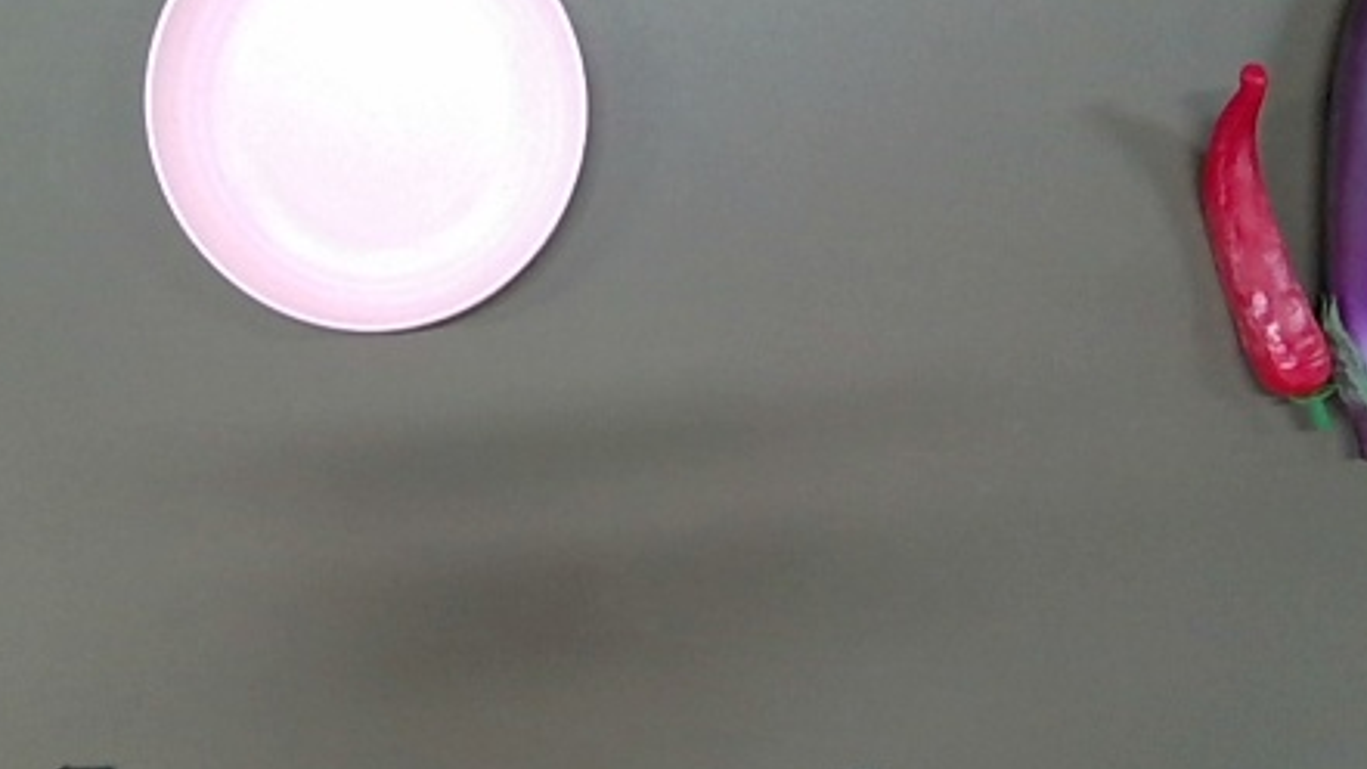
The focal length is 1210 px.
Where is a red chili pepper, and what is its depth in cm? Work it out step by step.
Location: (1284, 345)
Edge pixels: (1226, 107), (1295, 397)
Span in pixels = sqrt((1295 - 1226)^2 + (397 - 107)^2) = 298 px
True span: about 13.8 cm
Distance from the camera = focal length * true span / span in pixels = 1210 * 13.8 / 298 = 56.0 cm
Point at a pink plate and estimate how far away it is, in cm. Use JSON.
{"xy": [364, 69], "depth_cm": 54.8}
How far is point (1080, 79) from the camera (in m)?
0.550
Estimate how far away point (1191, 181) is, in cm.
55.7
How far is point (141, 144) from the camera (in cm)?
56.2
